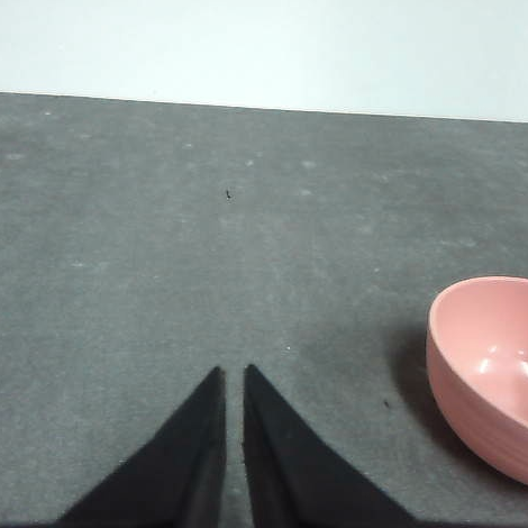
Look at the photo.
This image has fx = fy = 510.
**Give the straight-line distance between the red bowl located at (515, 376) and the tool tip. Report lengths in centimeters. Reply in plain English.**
Straight-line range from the fingertips to the red bowl located at (515, 376): 23 centimeters.

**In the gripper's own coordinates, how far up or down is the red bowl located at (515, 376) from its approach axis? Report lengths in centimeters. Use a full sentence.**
The up/down move of the end effector in its own frame that lines it up with the red bowl located at (515, 376) is 9 centimeters down.

